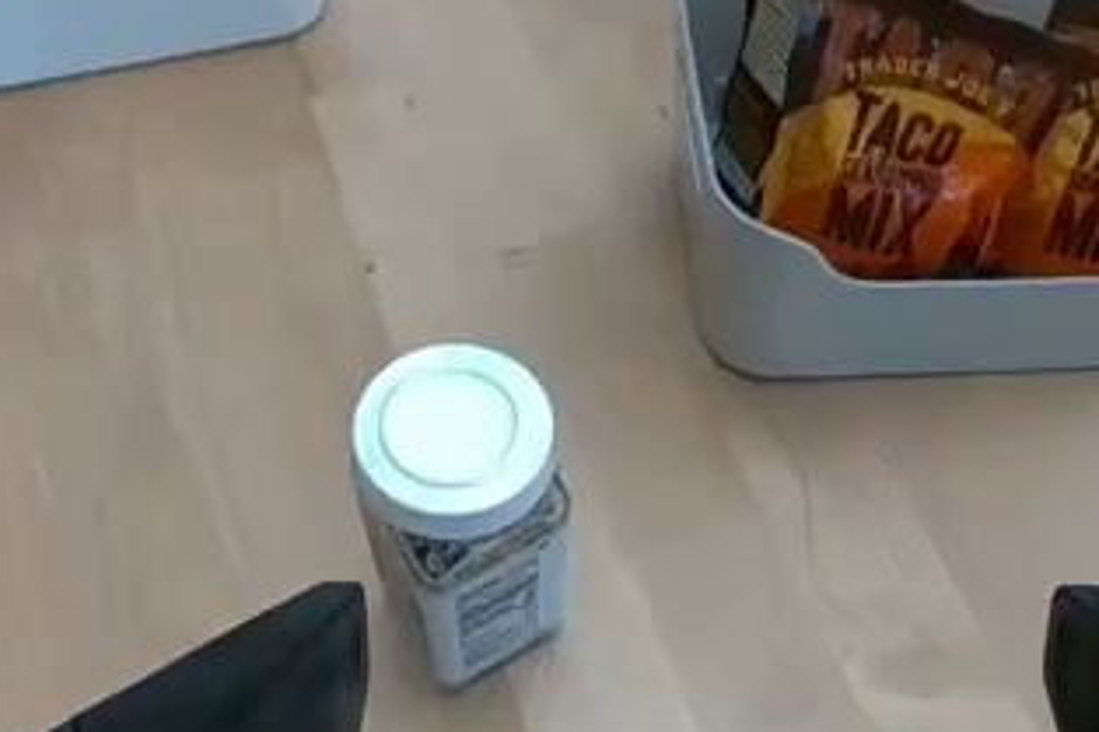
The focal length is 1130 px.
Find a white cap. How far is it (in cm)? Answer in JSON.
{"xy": [449, 411], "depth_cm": 25.2}
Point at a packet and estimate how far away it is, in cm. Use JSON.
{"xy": [925, 78], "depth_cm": 32.7}
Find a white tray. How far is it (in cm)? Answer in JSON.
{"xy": [792, 320], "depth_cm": 35.3}
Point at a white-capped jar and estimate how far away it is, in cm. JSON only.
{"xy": [460, 481], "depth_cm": 24.4}
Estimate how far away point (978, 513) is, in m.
0.367
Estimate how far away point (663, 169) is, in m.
0.439
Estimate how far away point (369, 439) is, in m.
0.248
